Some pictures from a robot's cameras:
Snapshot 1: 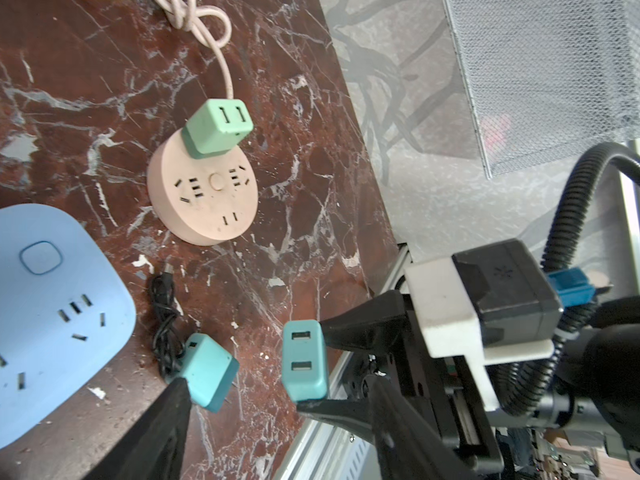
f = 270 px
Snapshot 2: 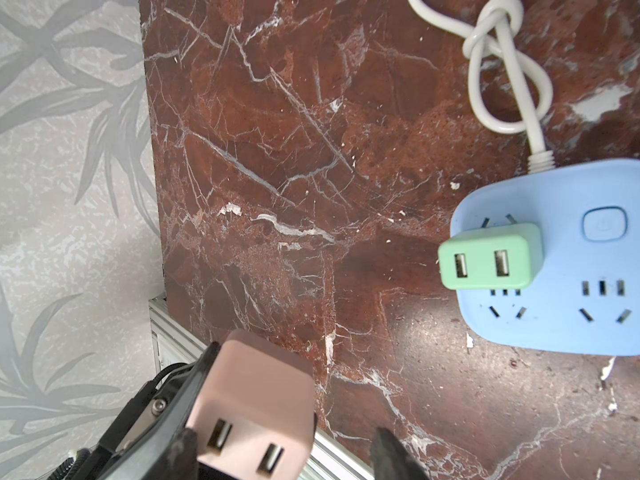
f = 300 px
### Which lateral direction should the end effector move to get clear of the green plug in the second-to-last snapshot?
right

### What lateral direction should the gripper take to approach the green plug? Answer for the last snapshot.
right

